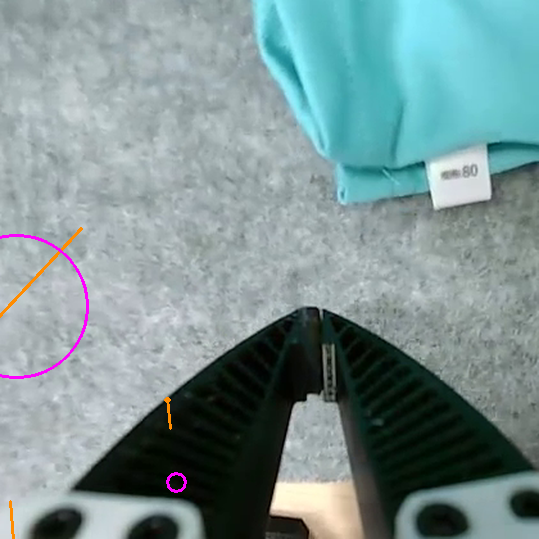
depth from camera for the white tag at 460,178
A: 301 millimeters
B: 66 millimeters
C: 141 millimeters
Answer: C: 141 millimeters
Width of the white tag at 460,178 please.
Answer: 15 millimeters
